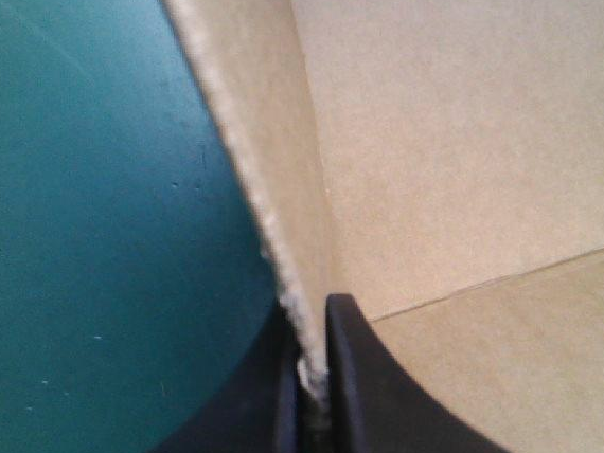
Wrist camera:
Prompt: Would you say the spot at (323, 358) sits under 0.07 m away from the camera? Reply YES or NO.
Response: NO

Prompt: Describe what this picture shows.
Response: A close-up of what looks like a tan cardboard box with a seam between its flaps, next to a dark teal surface, with dark gripper fingers at the bottom edge.

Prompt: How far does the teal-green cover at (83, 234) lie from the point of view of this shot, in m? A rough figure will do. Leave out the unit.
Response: 0.24

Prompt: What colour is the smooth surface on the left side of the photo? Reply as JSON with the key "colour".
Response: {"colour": "teal"}

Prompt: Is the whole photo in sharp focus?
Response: No, parts of it are blurry, especially the dark shapes at the bottom and the nearest edge.

